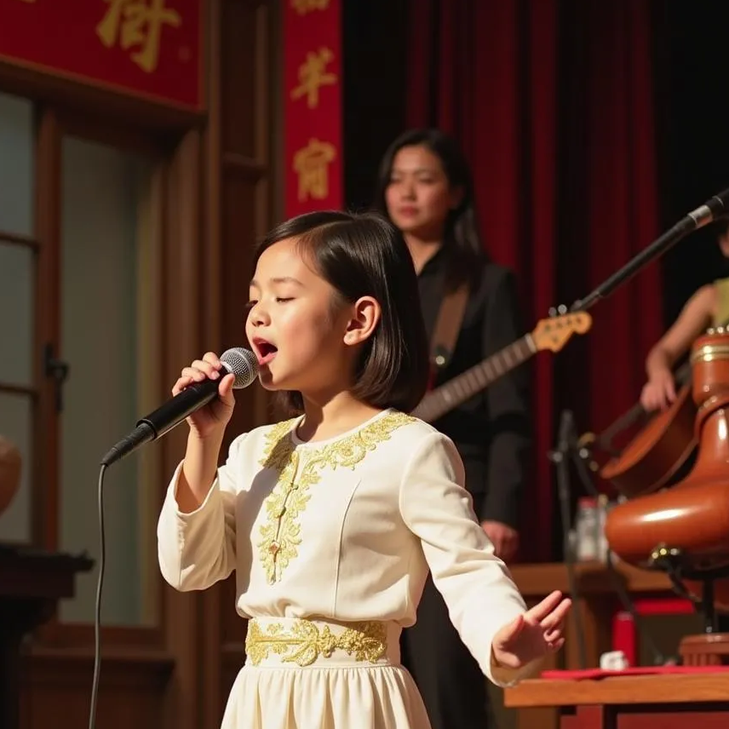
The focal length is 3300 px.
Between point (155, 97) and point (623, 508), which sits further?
point (155, 97)

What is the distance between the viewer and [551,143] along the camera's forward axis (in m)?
9.70

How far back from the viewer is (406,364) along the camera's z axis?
357 cm

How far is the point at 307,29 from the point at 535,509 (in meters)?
1.57

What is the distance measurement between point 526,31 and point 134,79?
1561 mm

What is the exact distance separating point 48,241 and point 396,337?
16.6 ft

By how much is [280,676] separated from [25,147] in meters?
5.42

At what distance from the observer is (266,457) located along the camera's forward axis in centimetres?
362

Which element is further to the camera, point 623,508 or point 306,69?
point 306,69

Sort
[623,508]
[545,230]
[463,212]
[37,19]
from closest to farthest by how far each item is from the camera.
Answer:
[623,508]
[463,212]
[37,19]
[545,230]

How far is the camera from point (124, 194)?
9.25 m

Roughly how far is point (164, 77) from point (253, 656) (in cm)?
569

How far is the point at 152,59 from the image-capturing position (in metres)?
8.90

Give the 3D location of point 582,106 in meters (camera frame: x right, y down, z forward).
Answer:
(0.67, -0.80, 10.20)

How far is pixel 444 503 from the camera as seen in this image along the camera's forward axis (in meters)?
3.28

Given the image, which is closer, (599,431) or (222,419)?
(222,419)

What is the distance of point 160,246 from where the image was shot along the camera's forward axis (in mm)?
9198

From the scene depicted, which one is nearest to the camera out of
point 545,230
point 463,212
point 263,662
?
point 263,662

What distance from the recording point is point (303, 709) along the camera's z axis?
3286mm

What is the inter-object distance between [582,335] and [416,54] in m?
0.99

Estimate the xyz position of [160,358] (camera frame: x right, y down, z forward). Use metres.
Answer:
(-0.56, -0.02, 9.02)

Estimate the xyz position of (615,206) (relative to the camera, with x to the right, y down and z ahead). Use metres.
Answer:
(0.75, -0.48, 9.92)

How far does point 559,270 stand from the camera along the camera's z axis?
1009 centimetres
